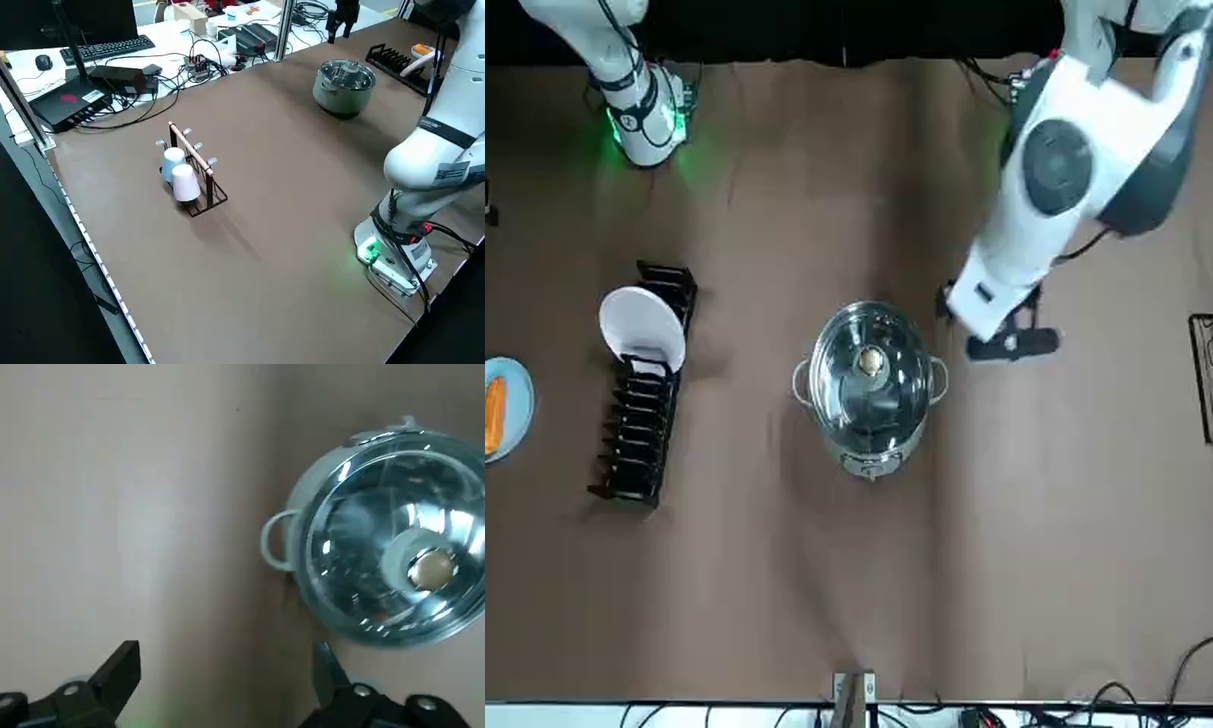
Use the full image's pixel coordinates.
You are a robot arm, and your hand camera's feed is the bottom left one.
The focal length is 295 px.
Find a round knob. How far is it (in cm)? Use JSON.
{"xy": [431, 570], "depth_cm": 25.4}
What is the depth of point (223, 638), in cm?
49.9
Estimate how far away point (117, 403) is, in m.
0.409
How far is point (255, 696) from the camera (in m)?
0.527
